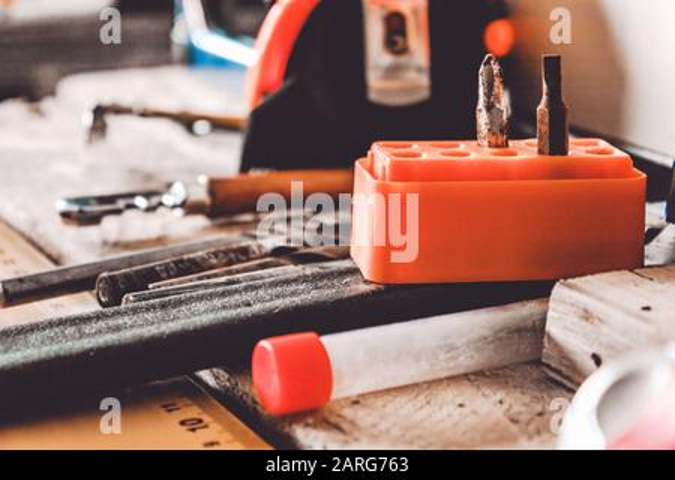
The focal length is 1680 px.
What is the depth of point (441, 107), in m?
0.447
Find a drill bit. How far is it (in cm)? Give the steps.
Position in the image: (552, 110)
Edge pixels: (551, 56), (554, 155)
Span in the image = sqrt((554 - 551)^2 + (155 - 56)^2) = 99 px
True span ≈ 1.9 cm
Depth = focal length * true span / span in the image = 1680 * 1.9 / 99 = 32.2 cm
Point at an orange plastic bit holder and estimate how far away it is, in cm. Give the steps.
Position in the image: (495, 213)
Edge pixels: (354, 213), (642, 210)
Span in the image = sqrt((642 - 354)^2 + (213 - 210)^2) = 288 px
True span ≈ 5.6 cm
Depth = focal length * true span / span in the image = 1680 * 5.6 / 288 = 32.7 cm
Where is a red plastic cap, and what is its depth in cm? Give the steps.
Position in the image: (291, 374)
Edge pixels: (282, 414), (300, 333)
Span in the image = sqrt((300 - 282)^2 + (414 - 333)^2) = 83 px
True span ≈ 1.5 cm
Depth = focal length * true span / span in the image = 1680 * 1.5 / 83 = 30.4 cm
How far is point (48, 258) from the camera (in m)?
0.410
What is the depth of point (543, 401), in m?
0.311
